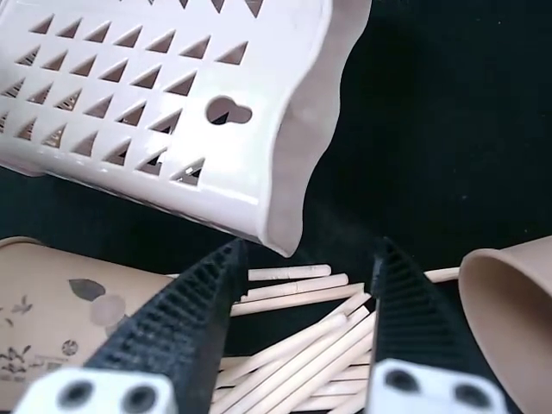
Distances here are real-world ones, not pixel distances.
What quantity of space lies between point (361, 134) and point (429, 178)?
0.041 metres

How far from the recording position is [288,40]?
0.474 feet

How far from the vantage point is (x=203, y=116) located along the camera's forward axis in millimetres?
142

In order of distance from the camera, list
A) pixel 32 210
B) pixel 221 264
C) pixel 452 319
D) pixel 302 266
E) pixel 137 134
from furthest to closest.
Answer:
1. pixel 32 210
2. pixel 302 266
3. pixel 137 134
4. pixel 221 264
5. pixel 452 319

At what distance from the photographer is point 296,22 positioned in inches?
5.70

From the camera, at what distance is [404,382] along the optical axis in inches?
3.05

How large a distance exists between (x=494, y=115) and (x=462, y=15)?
58 millimetres

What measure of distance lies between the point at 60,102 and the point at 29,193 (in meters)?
0.109

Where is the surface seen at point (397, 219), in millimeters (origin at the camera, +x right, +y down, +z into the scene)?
(62, 9, 192)

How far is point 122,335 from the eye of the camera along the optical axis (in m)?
0.091

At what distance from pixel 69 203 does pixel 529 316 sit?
0.246 m

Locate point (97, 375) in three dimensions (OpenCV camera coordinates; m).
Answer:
(-0.035, 0.035, 0.079)

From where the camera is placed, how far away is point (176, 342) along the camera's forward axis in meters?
0.090

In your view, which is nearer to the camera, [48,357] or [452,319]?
[452,319]

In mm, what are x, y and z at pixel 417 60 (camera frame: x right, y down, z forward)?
(77, -74, 207)

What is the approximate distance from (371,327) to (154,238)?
0.405 ft

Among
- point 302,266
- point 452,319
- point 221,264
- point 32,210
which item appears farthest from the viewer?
point 32,210

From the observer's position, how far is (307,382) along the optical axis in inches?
6.93

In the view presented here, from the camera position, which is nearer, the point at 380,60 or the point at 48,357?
the point at 48,357

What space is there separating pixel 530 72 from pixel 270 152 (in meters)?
0.150

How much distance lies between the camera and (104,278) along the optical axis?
0.515ft

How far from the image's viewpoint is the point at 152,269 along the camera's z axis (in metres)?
0.216
